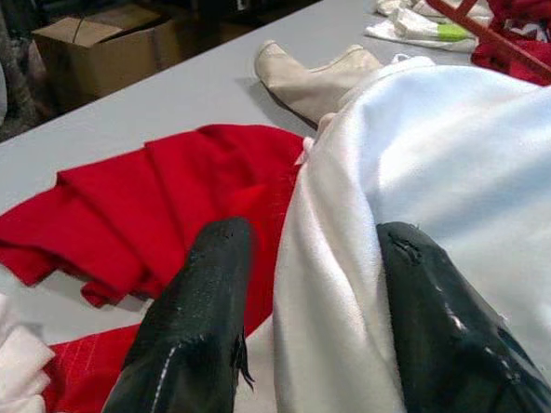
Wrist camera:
Operator: Between the point at x=288, y=289 and the point at x=436, y=404, which is nearer the lens?
Robot: point at x=436, y=404
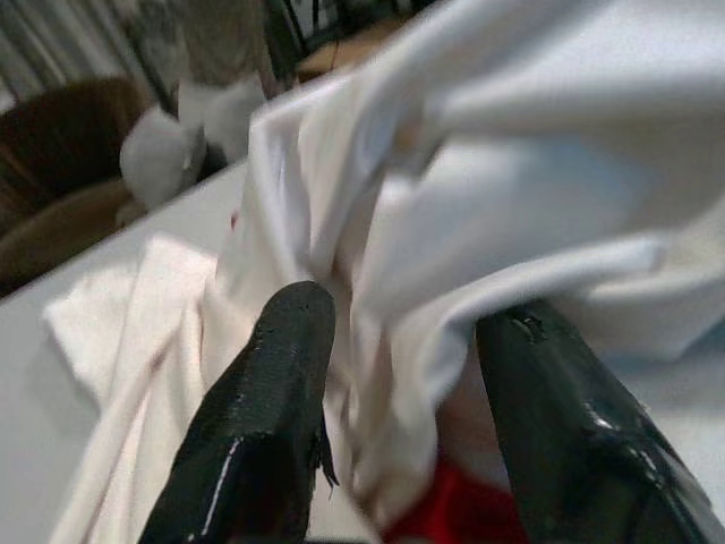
Operator: Between the point at x=523, y=48 and the point at x=315, y=151, which is nearer the lens?
Robot: point at x=523, y=48
